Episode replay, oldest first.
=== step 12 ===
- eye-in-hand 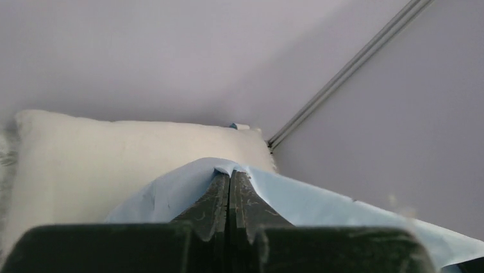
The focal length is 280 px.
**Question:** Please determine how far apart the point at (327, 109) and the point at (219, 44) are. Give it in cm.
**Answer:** 46

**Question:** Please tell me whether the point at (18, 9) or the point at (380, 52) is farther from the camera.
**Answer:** point at (380, 52)

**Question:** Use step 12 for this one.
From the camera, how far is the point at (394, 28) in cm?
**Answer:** 74

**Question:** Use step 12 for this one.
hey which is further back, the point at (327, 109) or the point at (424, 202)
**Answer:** point at (327, 109)

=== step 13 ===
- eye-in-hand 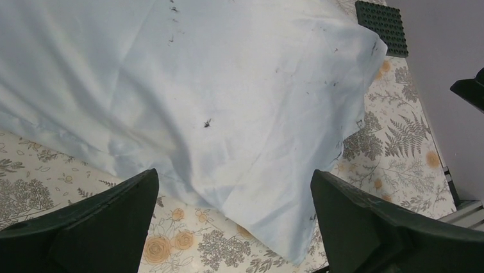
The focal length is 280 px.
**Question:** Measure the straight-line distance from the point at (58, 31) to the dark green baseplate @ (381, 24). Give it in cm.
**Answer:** 66

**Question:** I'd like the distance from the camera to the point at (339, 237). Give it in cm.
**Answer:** 11

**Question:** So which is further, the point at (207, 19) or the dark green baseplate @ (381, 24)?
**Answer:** dark green baseplate @ (381, 24)

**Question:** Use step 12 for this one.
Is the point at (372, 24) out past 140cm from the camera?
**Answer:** no

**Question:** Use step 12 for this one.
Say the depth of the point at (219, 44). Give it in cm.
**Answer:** 61

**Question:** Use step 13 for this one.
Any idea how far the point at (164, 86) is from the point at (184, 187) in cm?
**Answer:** 16

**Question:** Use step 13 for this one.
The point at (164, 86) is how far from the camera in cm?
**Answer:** 29

